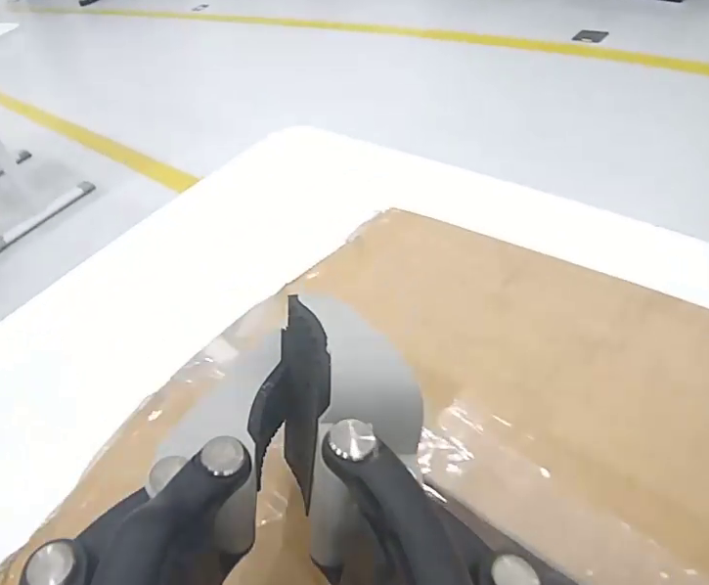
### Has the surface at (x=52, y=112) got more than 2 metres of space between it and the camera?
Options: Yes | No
Yes

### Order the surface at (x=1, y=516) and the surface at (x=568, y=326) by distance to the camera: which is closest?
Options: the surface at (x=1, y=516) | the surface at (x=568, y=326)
the surface at (x=568, y=326)

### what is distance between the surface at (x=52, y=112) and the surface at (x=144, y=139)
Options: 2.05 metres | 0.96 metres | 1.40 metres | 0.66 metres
0.96 metres

